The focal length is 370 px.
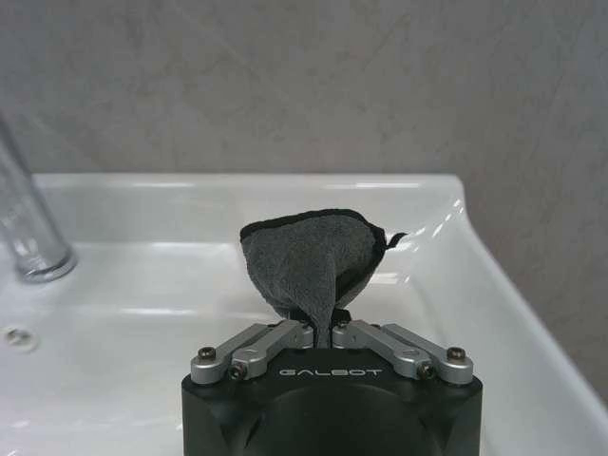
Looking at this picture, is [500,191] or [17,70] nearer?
[17,70]

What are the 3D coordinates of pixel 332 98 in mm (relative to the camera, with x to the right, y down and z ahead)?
(30, -117, 327)

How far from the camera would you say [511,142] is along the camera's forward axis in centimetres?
35.4

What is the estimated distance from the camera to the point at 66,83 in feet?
1.023

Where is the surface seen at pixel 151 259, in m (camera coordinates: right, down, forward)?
(-0.145, 0.029, 0.362)

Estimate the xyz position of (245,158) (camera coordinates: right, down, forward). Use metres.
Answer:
(-0.051, -0.069, 0.355)

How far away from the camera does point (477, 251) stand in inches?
12.30

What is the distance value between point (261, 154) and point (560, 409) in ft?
0.954

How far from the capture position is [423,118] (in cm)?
33.9

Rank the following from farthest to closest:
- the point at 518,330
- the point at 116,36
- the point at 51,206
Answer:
the point at 51,206 > the point at 116,36 > the point at 518,330

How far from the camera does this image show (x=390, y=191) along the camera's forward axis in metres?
0.361

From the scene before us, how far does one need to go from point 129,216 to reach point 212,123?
0.397 ft

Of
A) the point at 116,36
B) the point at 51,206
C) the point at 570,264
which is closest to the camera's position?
the point at 116,36

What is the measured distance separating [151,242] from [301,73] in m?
0.216

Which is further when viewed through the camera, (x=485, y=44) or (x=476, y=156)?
(x=476, y=156)

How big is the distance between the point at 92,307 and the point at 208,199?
0.451ft

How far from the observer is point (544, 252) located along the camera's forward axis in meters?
0.426

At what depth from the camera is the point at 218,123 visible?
335 millimetres

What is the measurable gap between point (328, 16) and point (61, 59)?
8.72 inches

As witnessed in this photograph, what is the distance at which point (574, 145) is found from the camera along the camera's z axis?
358 mm

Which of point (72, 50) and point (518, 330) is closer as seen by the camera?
point (518, 330)

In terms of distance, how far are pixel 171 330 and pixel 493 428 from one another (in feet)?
0.794

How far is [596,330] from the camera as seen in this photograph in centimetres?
49.6
